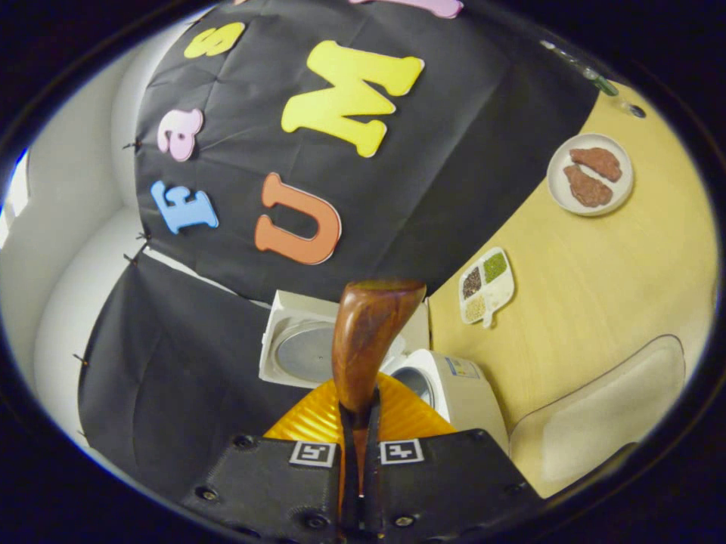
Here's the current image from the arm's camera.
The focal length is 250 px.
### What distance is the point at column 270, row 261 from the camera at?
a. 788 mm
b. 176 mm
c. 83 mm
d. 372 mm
a

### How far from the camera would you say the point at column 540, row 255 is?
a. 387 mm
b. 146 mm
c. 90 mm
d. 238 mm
a

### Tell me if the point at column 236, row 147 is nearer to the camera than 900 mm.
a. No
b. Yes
b

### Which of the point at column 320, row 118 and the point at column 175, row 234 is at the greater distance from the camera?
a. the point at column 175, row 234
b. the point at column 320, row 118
a

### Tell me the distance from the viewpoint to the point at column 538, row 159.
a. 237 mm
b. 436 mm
b

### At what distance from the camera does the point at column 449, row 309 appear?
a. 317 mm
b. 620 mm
b

